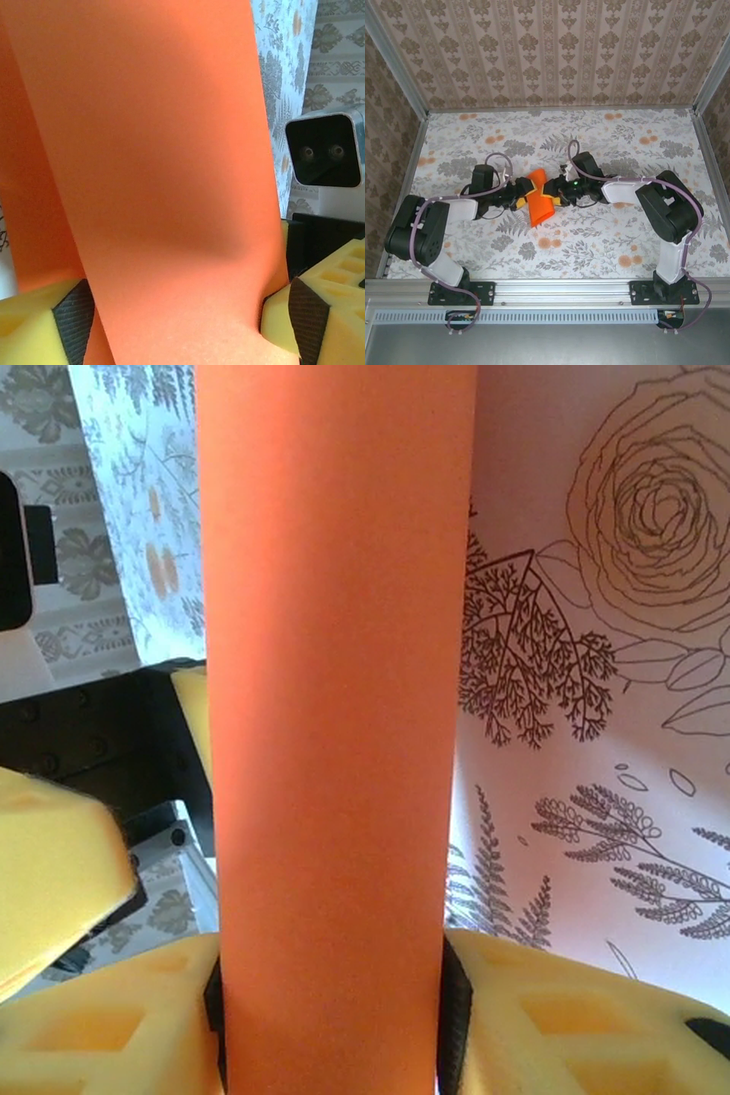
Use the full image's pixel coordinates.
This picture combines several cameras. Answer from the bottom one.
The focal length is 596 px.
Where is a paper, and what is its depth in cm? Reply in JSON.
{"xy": [338, 669], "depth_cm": 6.1}
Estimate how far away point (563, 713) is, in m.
0.125
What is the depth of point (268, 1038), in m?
0.072
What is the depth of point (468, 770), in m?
0.160
